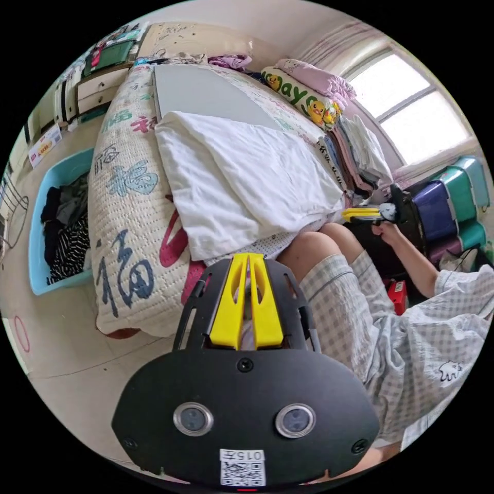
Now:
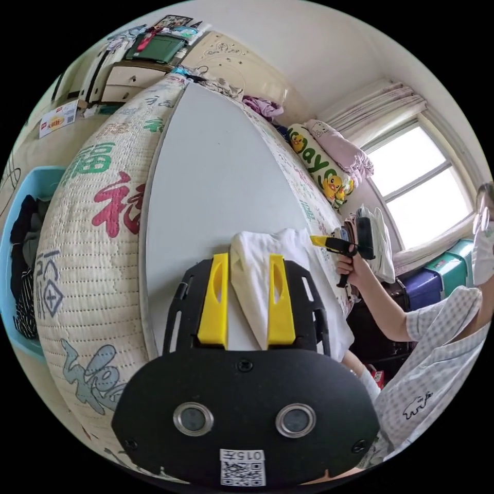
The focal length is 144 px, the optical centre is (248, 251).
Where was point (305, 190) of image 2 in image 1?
[282, 112]
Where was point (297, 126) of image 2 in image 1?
[269, 69]
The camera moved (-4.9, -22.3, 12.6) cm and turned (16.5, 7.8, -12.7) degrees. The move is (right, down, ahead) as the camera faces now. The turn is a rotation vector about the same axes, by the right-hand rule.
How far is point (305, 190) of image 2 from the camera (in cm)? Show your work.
Match in image 1: (282, 112)
Lens distortion: too large to triangulate
Depth ≈ 68.9 cm
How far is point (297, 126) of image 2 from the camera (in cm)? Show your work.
Match in image 1: (269, 69)
Lens distortion: too large to triangulate
Depth ≈ 119.3 cm
